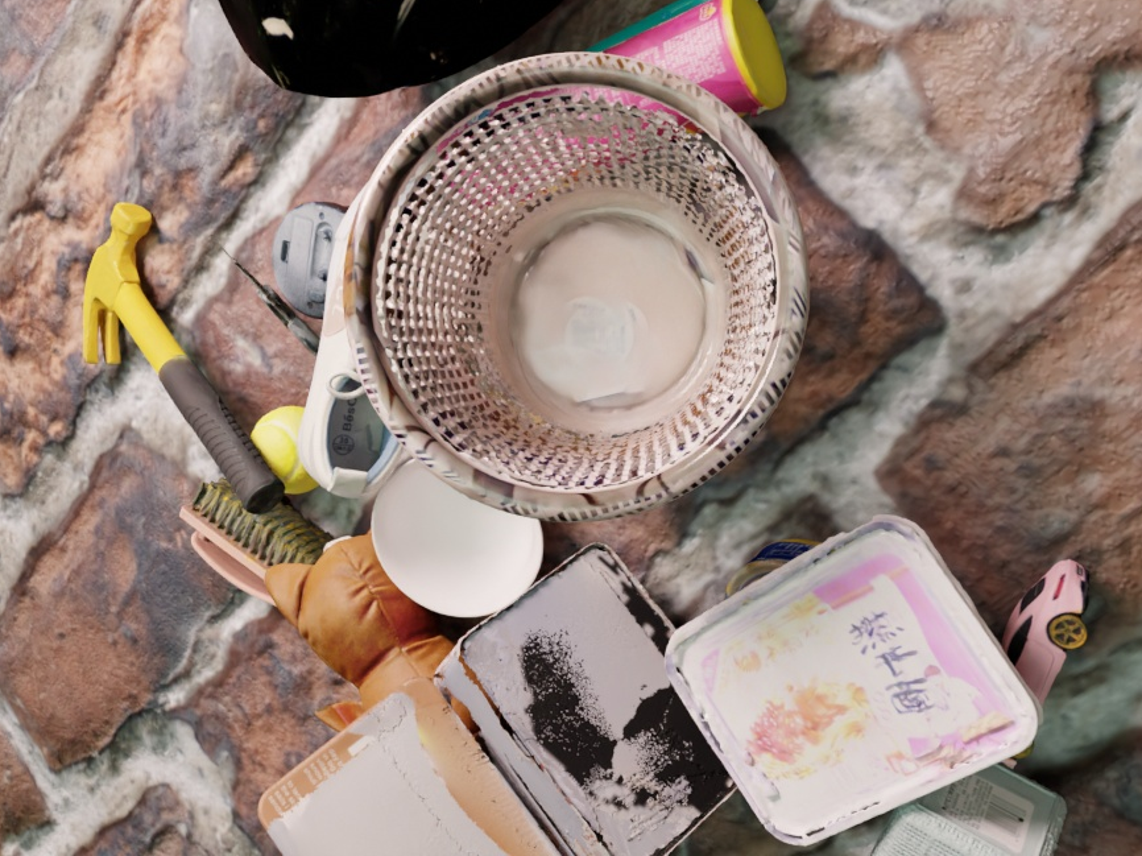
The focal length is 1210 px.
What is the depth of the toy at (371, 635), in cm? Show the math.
Edges: (323, 553), (429, 683)
Actual span parallel to the image plane: about 11.9 cm
Apparent span = sqrt((429 - 323)^2 + (683 - 553)^2) = 168 px
Depth = focal length * actual span / apparent span = 1210 * 11.9 / 168 = 85.7 cm
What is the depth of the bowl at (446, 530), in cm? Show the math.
Edges: (372, 506), (532, 584)
Actual span parallel to the image plane: about 12.1 cm
Apparent span = sqrt((532 - 372)^2 + (584 - 506)^2) = 178 px
Depth = focal length * actual span / apparent span = 1210 * 12.1 / 178 = 82.3 cm
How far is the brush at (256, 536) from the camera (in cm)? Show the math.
Edges: (206, 482), (306, 564)
Actual span parallel to the image plane: about 10.0 cm
Apparent span = sqrt((306 - 206)^2 + (564 - 482)^2) = 129 px
Depth = focal length * actual span / apparent span = 1210 * 10.0 / 129 = 93.8 cm
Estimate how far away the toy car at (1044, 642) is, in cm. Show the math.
Edges: (1085, 569), (1016, 671)
Actual span parallel to the image plane: about 6.8 cm
Apparent span = sqrt((1085 - 1016)^2 + (671 - 569)^2) = 123 px
Depth = focal length * actual span / apparent span = 1210 * 6.8 / 123 = 66.9 cm
